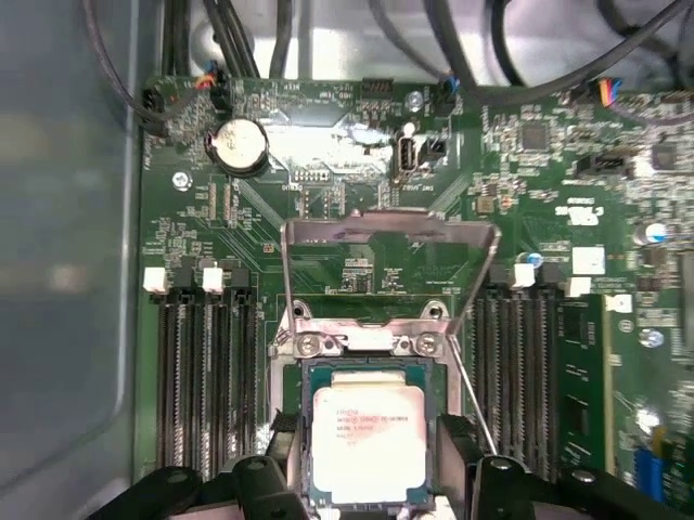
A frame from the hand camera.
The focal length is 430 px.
Width of the chip at (534, 132) please. Report lengths in cm.

1.2 centimetres.

Depth of the green motherboard from the viewer, in cm?

15.8 centimetres.

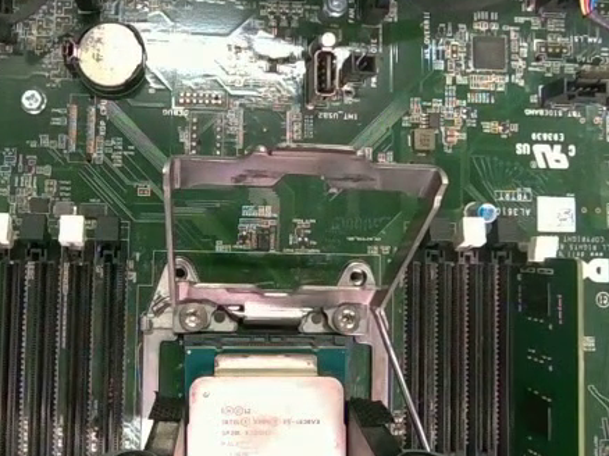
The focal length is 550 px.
Depth of the chip at (488, 47) from the viewer, in cm?

18.1 centimetres.

